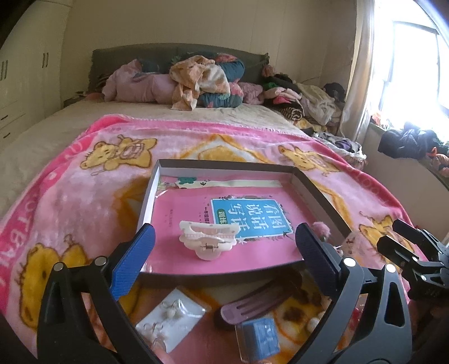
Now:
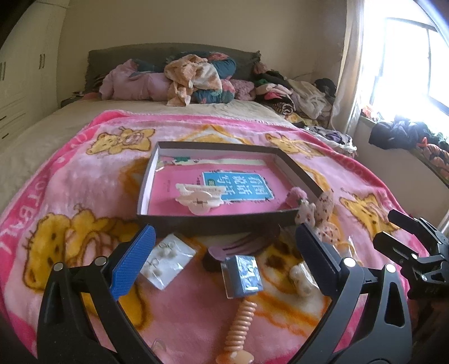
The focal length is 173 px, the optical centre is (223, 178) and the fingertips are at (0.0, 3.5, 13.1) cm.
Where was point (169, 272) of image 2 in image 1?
[175, 334]
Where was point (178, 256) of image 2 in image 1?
[184, 317]
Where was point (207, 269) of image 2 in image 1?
[218, 328]
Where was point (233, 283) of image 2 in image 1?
[249, 349]
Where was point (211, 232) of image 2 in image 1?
[222, 282]
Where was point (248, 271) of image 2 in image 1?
[266, 336]
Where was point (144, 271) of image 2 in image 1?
[146, 334]
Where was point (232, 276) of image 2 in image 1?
[249, 343]
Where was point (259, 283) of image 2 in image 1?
[277, 346]
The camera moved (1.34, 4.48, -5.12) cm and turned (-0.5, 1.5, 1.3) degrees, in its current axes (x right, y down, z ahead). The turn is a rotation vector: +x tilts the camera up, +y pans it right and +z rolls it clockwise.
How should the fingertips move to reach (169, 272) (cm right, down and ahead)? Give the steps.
In image 1: (175, 334)
Lens distortion: too large to triangulate
Estimated depth ≈ 15.4 cm
Right of the camera ≈ -5.6 cm
Down from the camera ≈ 9.8 cm
Offset = (right, down, depth) - fingertips = (-5.6, 9.8, 15.4) - (0.0, 3.5, 13.1) = (-5.6, 6.3, 2.3) cm
Between the fingers? no
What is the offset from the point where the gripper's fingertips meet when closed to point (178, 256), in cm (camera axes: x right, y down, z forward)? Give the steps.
In image 1: (184, 317)
Lens distortion: too large to triangulate
Estimated depth ≈ 17.1 cm
Right of the camera ≈ -5.0 cm
Down from the camera ≈ 8.5 cm
Offset = (right, down, depth) - fingertips = (-5.0, 8.5, 17.1) - (0.0, 3.5, 13.1) = (-5.0, 5.0, 4.0) cm
Between the fingers? no
